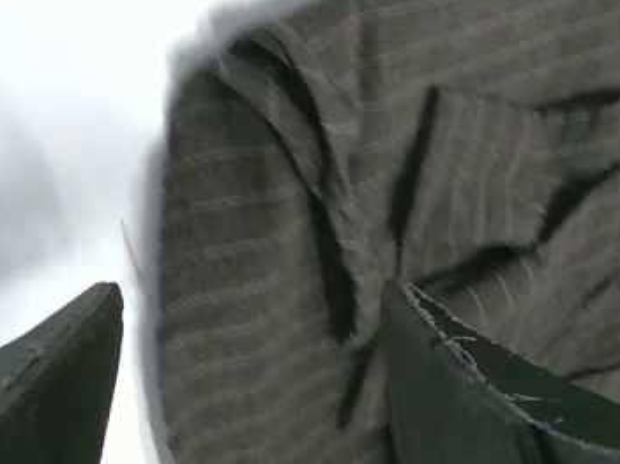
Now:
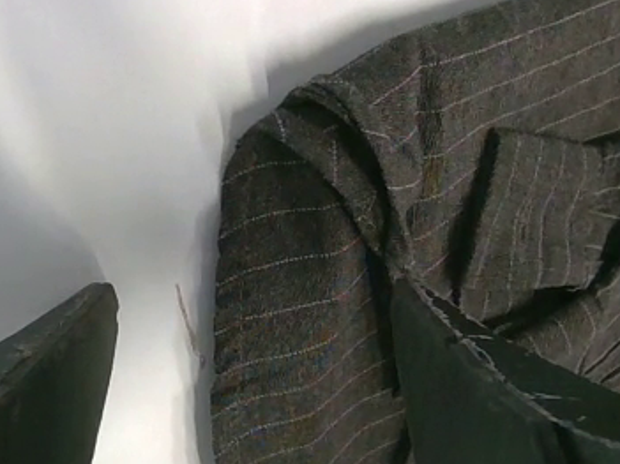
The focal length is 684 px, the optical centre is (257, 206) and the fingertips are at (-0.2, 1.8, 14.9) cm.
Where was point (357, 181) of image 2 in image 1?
[295, 121]
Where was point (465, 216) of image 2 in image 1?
[407, 169]
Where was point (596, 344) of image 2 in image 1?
[538, 303]
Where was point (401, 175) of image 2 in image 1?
[336, 114]
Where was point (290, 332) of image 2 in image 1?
[233, 272]
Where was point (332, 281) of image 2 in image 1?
[274, 222]
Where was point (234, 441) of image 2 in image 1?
[178, 380]
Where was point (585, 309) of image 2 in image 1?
[526, 267]
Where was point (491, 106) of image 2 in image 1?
[430, 60]
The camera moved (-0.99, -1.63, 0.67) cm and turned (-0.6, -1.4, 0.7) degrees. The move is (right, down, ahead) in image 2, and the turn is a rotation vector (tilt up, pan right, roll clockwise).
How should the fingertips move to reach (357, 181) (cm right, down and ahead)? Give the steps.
Match in image 1: (295, 121)
Lens distortion: small
Corrected for the turn = (295, 121) rotated by (0.6, 1.4, -0.7) degrees = (311, 113)
Parallax in y = 113 - 181 = -68 px
Pixels from centre = 113 - 206 = -93 px
Depth = (focal length * move down - pixels from centre * move ahead) / parallax = (684 * (-1.63) - (-93) * 0.67) / (-68) = (-1114.92 - (-62.31)) / (-68) = -1052.61 / (-68) = 15.5 cm
Right of the camera = (x - centre x) * depth / focal length = (357 - 257) * 15.5 / 684 = 2.3 cm
Down from the camera = (y - centre y) * depth / focal length = (181 - 206) * 15.5 / 684 = -0.6 cm
Offset = (right, down, depth) - fingertips = (2.3, -0.6, 15.5) - (-0.2, 1.8, 14.9) = (2.5, -2.4, 0.6) cm
Between the fingers? no
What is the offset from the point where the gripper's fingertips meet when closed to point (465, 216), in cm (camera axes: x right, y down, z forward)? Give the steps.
Match in image 1: (407, 169)
Lens distortion: small
Corrected for the turn = (407, 169) rotated by (0.6, 1.4, -0.7) degrees = (424, 160)
Parallax in y = 160 - 216 = -56 px
Pixels from centre = 160 - 206 = -46 px
Depth = (focal length * move down - pixels from centre * move ahead) / parallax = (684 * (-1.63) - (-46) * 0.67) / (-56) = (-1114.92 - (-30.82)) / (-56) = -1084.1 / (-56) = 19.4 cm
Right of the camera = (x - centre x) * depth / focal length = (465 - 257) * 19.4 / 684 = 5.9 cm
Down from the camera = (y - centre y) * depth / focal length = (216 - 206) * 19.4 / 684 = 0.3 cm
Offset = (right, down, depth) - fingertips = (5.9, 0.3, 19.4) - (-0.2, 1.8, 14.9) = (6.1, -1.5, 4.5) cm
Between the fingers? no
